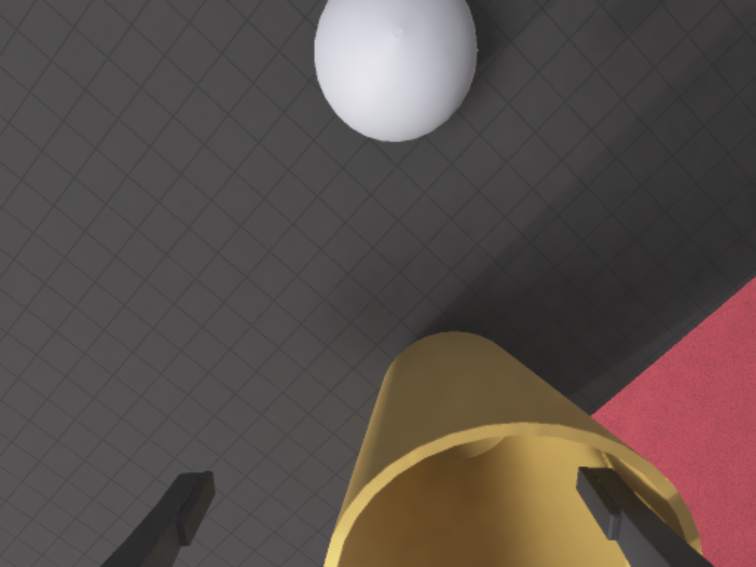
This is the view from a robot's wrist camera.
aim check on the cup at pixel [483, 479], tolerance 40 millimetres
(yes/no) No
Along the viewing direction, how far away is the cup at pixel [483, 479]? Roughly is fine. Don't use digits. One hundred eighty-four millimetres
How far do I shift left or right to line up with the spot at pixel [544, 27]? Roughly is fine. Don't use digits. Right: fifty-five millimetres
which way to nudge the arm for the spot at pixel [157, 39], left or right Left
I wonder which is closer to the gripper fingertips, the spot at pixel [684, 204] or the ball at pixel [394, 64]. The ball at pixel [394, 64]
